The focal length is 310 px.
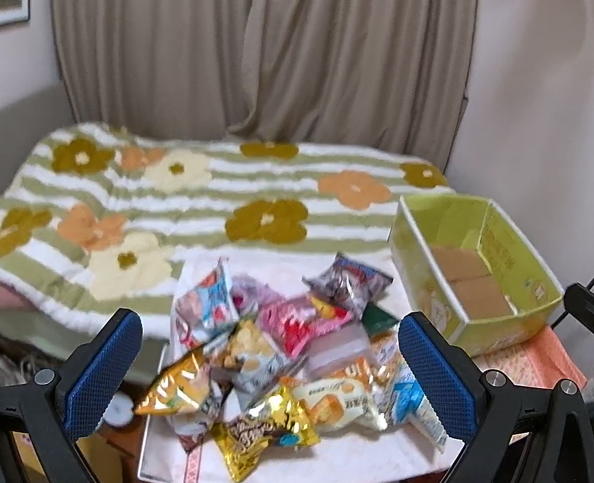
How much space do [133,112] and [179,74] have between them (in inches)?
13.65

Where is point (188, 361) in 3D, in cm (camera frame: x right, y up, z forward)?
(-11.7, -13.5, 30.7)

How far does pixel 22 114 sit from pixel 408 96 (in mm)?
1868

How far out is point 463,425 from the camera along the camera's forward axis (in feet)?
0.248

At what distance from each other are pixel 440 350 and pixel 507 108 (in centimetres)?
145.8

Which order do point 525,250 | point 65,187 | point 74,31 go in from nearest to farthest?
point 525,250 → point 65,187 → point 74,31

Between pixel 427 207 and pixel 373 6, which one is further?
pixel 373 6

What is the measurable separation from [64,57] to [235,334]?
1725mm

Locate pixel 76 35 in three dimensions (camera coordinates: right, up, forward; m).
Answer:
(-1.150, 1.099, 1.031)

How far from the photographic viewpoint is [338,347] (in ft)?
1.346

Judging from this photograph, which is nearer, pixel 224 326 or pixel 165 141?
pixel 224 326

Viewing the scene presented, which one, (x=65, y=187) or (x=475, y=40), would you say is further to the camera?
(x=475, y=40)

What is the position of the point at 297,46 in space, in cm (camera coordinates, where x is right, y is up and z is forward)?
(1.8, 93.5, 126.7)

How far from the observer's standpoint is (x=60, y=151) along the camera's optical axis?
0.982 meters

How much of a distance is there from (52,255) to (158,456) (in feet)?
1.967

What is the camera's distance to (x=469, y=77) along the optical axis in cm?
127.9

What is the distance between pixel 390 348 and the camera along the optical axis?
17.18 inches

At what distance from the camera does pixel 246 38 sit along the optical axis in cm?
115.7

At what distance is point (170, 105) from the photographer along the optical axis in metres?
1.387

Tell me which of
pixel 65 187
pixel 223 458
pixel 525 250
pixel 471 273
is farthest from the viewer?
pixel 65 187

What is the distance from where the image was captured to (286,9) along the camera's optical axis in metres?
1.128

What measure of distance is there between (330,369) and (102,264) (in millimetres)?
695

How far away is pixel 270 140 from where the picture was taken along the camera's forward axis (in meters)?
1.511
